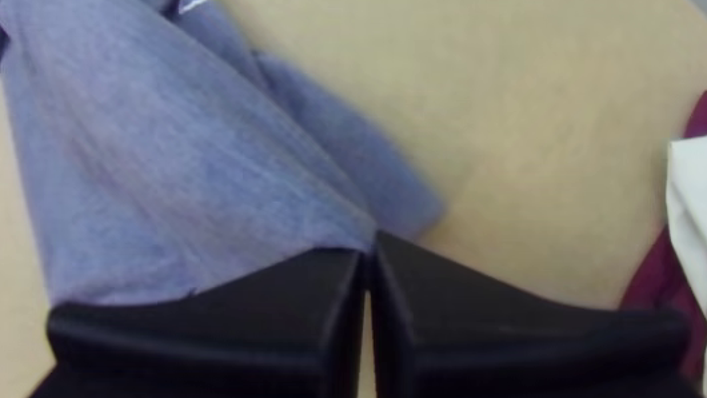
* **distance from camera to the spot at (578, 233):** 23 cm
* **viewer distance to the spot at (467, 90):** 24 cm
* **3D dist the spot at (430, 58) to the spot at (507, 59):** 5 cm
